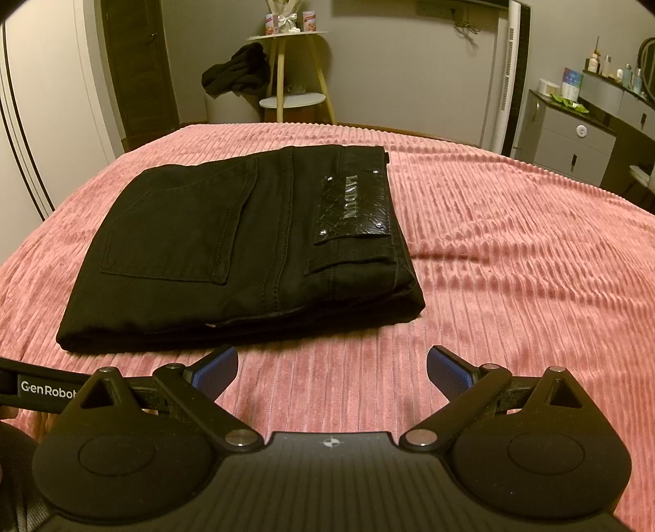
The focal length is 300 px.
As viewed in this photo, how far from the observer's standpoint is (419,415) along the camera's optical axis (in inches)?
7.45

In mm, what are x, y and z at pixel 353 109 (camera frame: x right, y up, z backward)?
(124, 1033, -1685)

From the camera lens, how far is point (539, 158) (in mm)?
1090

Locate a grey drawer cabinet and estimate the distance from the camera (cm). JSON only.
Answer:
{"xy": [572, 139], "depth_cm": 94.6}

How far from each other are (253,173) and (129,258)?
150 millimetres

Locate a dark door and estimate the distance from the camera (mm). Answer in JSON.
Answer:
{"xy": [139, 65], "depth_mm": 1631}

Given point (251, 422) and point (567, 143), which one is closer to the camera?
point (251, 422)

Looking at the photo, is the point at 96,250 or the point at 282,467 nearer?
the point at 282,467

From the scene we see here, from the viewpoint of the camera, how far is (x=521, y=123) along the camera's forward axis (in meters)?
1.183

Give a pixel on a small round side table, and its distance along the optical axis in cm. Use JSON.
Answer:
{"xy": [292, 101], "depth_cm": 152.4}

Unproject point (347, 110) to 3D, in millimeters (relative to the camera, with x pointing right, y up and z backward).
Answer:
(89, 1034, -1699)

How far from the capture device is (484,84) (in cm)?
130.2

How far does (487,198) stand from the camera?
35.1cm

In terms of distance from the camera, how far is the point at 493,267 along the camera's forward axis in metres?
0.273

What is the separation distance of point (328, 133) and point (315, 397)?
45.2cm

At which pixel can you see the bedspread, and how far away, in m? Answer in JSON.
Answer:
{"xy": [512, 266], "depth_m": 0.271}

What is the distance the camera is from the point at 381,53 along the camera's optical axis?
1.392 meters

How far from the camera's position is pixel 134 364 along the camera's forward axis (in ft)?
0.691

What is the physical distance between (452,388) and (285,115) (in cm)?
175.9

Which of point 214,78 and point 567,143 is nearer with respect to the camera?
point 567,143

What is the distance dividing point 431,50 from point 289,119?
91.9 cm
